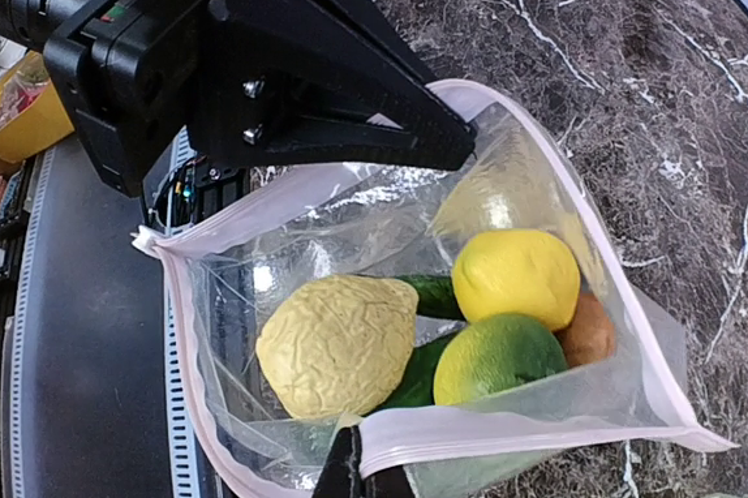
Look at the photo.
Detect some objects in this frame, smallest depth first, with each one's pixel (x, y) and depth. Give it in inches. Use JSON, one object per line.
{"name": "beige wrinkled ball", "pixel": [338, 344], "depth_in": 7.5}
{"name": "green cucumber", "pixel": [415, 389], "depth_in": 7.8}

